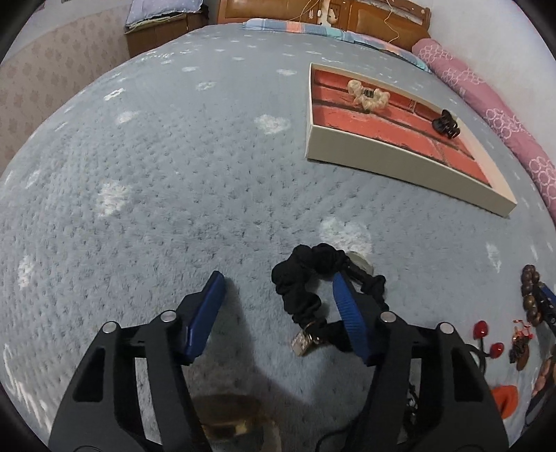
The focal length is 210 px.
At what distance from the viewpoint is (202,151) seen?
0.588ft

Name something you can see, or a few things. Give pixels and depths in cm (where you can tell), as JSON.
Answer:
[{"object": "grey blanket", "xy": [146, 195], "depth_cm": 14.5}, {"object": "red tasselled trinket", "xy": [520, 344]}, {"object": "small sparkly charm", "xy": [303, 342], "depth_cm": 10.0}, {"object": "black scrunchie", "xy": [306, 278], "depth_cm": 11.1}]

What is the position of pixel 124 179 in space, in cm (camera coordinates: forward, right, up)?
(15.2, -13.6, 3.8)

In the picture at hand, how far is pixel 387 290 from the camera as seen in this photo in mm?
124

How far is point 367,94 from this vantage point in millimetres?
256

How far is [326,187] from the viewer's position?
0.169 metres

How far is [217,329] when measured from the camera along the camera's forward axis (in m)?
0.104

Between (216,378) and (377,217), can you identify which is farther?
(377,217)

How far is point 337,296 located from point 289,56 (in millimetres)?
575

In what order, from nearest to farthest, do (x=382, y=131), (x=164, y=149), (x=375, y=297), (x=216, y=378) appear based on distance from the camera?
(x=216, y=378), (x=375, y=297), (x=164, y=149), (x=382, y=131)

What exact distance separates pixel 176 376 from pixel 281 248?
10.0 cm

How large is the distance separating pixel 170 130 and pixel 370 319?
0.238 m

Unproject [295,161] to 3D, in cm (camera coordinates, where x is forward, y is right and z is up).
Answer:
(18.4, 1.5, 5.3)

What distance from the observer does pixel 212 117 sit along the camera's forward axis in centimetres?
21.4

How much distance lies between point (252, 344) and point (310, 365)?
1.34 inches

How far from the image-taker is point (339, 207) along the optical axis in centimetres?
15.9

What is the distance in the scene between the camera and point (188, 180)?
15.8 cm

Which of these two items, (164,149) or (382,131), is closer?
(164,149)
